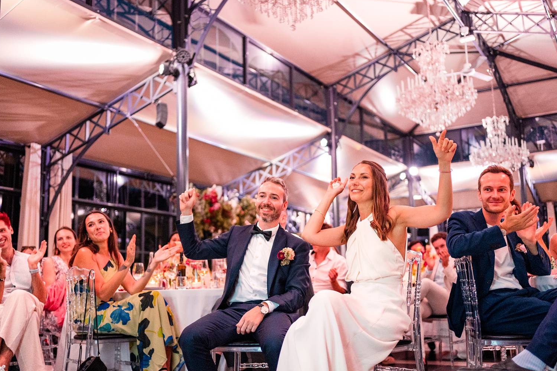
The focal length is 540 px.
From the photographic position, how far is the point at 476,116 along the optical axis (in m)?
15.7

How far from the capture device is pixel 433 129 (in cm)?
974

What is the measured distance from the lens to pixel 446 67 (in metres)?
13.5

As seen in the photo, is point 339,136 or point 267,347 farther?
point 339,136

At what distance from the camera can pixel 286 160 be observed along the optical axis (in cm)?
1318

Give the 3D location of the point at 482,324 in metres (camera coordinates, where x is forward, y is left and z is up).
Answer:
(2.97, -1.12, -0.76)

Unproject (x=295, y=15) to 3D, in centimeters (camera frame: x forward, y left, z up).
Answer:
(634, -20, 198)

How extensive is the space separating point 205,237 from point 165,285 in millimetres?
4102

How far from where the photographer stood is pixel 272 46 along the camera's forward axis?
36.9ft

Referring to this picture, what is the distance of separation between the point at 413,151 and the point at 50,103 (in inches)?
454

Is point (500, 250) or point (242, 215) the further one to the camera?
point (242, 215)

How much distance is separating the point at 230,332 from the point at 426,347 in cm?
467

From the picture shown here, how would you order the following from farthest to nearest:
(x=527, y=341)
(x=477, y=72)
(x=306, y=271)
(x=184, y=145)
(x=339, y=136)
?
(x=339, y=136), (x=477, y=72), (x=184, y=145), (x=306, y=271), (x=527, y=341)

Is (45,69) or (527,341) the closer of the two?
(527,341)

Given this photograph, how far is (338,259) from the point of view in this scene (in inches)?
214

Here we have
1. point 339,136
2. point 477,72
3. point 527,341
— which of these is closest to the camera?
point 527,341

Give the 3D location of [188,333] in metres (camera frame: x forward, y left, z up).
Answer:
(3.01, 0.50, -0.82)

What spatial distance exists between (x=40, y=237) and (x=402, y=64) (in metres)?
8.31

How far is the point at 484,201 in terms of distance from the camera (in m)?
3.13

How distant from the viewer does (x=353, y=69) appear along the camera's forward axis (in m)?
12.9

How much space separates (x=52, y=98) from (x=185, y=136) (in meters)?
2.47

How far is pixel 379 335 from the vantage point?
8.28ft

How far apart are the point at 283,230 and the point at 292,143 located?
9.40m
